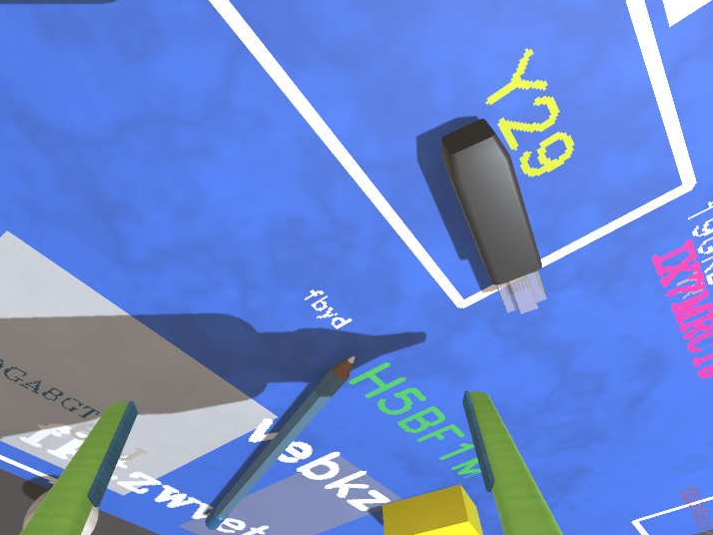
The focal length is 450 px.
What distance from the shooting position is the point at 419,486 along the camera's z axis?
0.697ft

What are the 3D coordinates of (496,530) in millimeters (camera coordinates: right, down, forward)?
(76, 143, 244)

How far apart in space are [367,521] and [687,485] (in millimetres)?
161

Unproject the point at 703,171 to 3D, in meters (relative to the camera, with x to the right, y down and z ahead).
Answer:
(0.092, -0.025, 0.118)

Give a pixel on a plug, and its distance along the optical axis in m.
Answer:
[495, 212], 0.107 m

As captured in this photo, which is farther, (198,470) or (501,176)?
(198,470)

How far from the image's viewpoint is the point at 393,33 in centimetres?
9.6

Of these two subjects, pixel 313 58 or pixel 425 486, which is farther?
pixel 425 486

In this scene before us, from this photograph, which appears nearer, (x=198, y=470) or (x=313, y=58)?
(x=313, y=58)

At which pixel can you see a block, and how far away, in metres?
(433,516), 0.207 metres

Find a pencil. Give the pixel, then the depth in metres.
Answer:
(281, 441), 0.174 metres

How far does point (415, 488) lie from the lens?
213 mm

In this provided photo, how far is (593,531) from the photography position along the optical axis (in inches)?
9.81

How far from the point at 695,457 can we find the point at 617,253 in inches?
5.50

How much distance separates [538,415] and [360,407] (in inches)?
2.87

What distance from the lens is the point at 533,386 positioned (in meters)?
0.170

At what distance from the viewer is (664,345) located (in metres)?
0.159

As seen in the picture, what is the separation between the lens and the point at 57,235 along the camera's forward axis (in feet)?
0.405

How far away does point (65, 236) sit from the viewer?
124 mm

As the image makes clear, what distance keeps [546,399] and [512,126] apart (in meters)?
0.114
